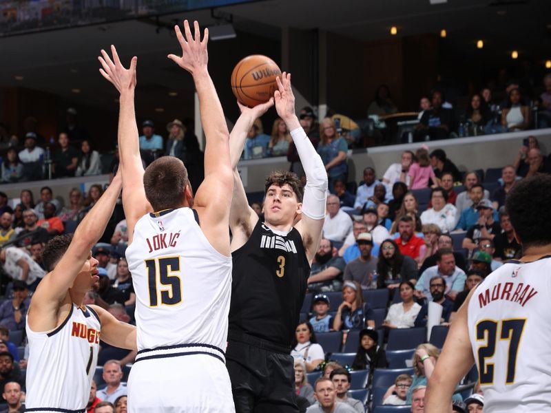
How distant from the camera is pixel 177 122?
736 inches

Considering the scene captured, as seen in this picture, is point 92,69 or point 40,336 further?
point 92,69

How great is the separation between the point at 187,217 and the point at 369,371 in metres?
6.25

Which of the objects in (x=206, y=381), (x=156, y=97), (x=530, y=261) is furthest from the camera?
(x=156, y=97)

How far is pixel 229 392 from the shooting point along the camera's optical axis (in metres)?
4.30

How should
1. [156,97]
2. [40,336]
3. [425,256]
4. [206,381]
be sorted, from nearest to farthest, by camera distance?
[206,381] < [40,336] < [425,256] < [156,97]

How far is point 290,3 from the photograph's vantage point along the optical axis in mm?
18609

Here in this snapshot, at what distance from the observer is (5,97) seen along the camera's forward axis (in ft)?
87.1

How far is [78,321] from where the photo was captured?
529 cm

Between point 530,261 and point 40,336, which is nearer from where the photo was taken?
point 530,261

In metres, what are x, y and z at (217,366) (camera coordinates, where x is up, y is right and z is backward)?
(-0.74, -0.27, -4.30)

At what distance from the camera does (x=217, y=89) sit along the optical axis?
22.0m

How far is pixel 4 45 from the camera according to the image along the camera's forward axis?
21.9 meters

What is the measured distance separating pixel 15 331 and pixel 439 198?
21.2 ft

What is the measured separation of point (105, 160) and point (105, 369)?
33.1 feet

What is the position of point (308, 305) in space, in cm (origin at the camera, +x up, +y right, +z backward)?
(-134, 45, -1259)

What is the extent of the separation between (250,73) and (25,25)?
14.7m

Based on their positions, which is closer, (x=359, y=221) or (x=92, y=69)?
(x=359, y=221)

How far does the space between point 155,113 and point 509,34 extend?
1210cm

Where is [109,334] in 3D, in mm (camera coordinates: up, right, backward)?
(-762, -987, -5551)

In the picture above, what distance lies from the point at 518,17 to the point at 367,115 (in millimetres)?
4136

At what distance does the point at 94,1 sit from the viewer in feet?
62.7

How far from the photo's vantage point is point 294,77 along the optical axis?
68.3ft
